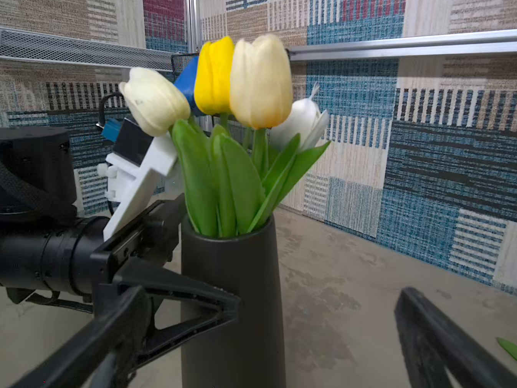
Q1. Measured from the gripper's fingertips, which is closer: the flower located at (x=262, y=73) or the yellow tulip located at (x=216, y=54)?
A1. the flower

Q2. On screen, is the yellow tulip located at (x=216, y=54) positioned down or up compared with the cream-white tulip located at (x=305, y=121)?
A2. up

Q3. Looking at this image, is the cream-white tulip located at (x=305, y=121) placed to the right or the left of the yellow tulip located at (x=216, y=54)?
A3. right

